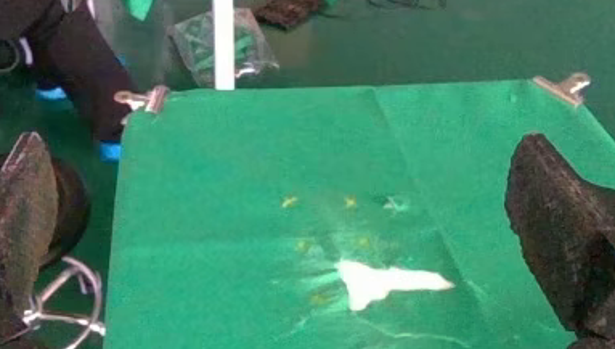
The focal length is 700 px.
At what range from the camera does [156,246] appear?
70.4 cm

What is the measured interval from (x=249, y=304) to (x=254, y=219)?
0.376ft

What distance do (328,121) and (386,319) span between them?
0.314 m

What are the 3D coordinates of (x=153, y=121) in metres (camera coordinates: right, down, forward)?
(-0.197, -0.067, 0.876)

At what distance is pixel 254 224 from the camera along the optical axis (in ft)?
2.420

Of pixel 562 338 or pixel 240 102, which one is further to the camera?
pixel 240 102

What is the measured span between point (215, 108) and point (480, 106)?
0.344m

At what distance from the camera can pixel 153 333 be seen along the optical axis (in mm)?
624

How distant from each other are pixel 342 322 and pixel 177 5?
2345mm

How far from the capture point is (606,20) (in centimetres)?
251.7

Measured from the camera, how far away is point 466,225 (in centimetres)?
75.4

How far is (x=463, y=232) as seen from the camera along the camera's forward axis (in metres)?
0.748

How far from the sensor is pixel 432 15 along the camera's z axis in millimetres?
2510

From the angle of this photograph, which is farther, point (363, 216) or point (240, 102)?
point (240, 102)

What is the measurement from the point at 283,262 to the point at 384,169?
190 millimetres

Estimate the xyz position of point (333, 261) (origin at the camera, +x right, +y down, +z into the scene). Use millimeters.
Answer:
(23, 84, 704)

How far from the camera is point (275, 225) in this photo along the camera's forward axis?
0.737 m

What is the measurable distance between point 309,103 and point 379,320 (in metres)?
0.357

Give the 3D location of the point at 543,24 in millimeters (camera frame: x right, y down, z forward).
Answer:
(808, -520, 2479)

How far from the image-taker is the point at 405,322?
65.2cm
